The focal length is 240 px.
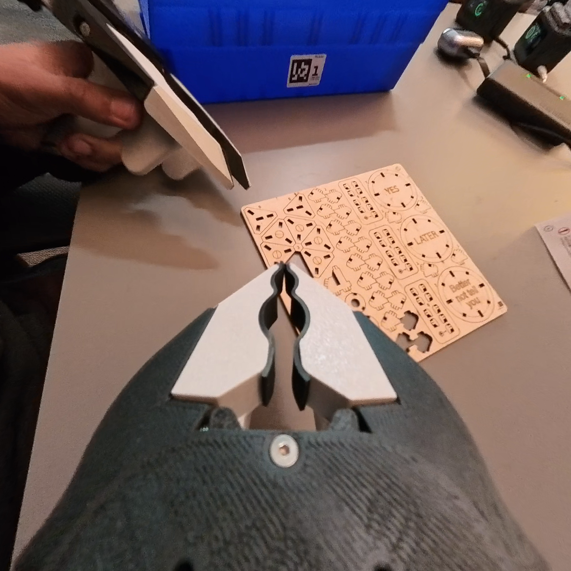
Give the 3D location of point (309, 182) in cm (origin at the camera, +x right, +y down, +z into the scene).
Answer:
(2.4, -10.4, 24.3)

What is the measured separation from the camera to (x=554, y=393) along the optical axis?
196 mm

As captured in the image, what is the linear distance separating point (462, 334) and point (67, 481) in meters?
0.29

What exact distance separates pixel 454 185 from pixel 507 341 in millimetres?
173

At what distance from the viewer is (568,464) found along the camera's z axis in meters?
0.18

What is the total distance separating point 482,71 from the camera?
369 mm

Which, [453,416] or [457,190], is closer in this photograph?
[453,416]

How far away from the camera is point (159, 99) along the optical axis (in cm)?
13.8

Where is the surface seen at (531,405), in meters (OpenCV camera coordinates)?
(0.194, 0.095, 0.189)

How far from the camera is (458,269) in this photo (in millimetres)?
228

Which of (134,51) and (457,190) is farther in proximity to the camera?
(457,190)

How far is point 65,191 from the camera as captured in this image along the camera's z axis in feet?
0.78

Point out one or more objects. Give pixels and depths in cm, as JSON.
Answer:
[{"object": "blue bin", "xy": [278, 46], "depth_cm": 22.8}, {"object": "sheet", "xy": [386, 262], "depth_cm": 22.0}]

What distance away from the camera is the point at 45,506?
0.13 meters

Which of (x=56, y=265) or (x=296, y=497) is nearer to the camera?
(x=296, y=497)

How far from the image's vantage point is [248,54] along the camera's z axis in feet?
0.74

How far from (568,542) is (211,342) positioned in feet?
0.89

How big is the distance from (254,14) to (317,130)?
0.351ft
